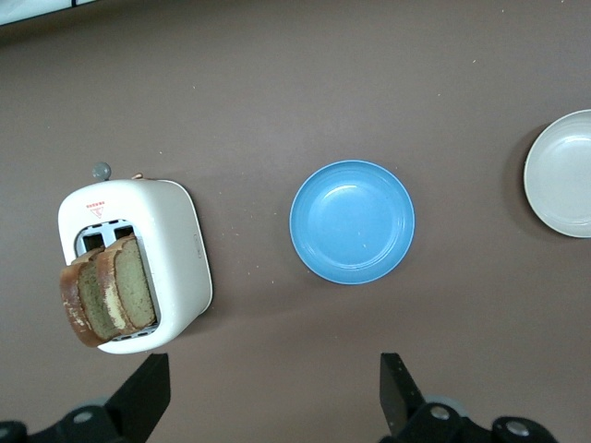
The empty beige plate at (561, 173) and the white toaster at (175, 249) sit about 0.60m from each other.
Side to side, the width of the blue plate at (352, 222) is about 0.20m.
In this image, the depth of the white toaster at (175, 249) is roughly 0.48m.
